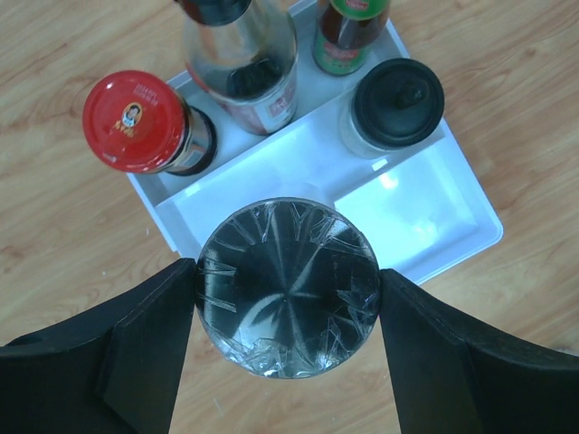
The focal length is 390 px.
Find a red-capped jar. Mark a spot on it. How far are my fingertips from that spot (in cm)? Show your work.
Where the fingertips would meet: pixel (286, 269), depth ≈ 14.9 cm
Red-capped jar: pixel (152, 136), depth ≈ 25.0 cm
Ahead = object depth − fingertip depth = 25.0 − 14.9 = 10.1 cm
Right of the fingertips ≈ -8.6 cm
Down from the fingertips ≈ -7.3 cm
Total distance = √(ahead² + right² + down²) = √(10.1² + (-8.6)² + (-7.3)²) = 15.1 cm
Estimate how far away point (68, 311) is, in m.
0.409
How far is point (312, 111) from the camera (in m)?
0.363
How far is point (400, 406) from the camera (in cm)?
10.9
